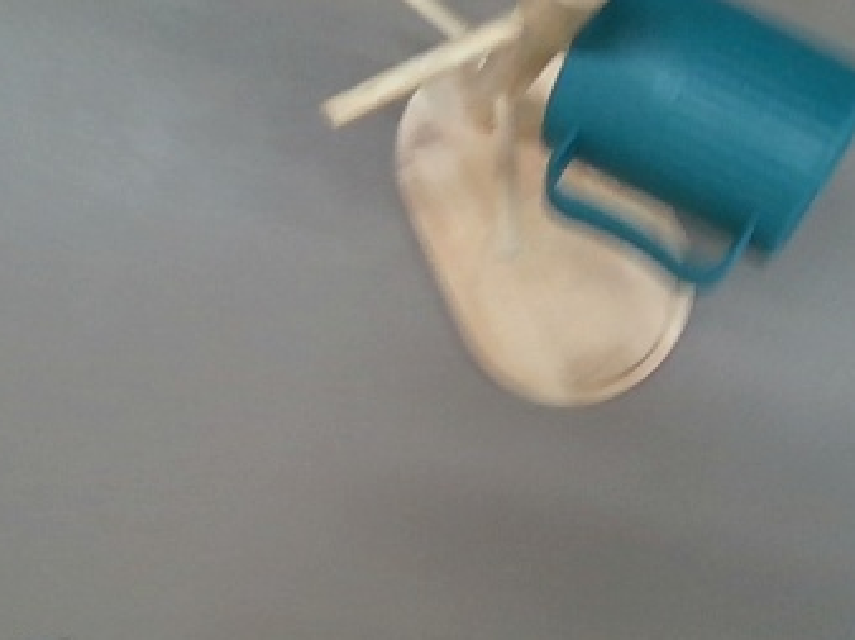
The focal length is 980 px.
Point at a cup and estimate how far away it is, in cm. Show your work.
Position in the image: (707, 120)
Edge pixels: (565, 59), (816, 196)
Apparent size = sqrt((816 - 565)^2 + (196 - 59)^2) = 286 px
Real size: about 9.6 cm
Depth = focal length * real size / apparent size = 980 * 9.6 / 286 = 32.9 cm
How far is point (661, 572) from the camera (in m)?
0.599
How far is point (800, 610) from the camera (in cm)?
60.7
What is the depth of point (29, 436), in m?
0.570
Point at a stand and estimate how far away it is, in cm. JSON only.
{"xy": [529, 271], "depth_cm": 57.3}
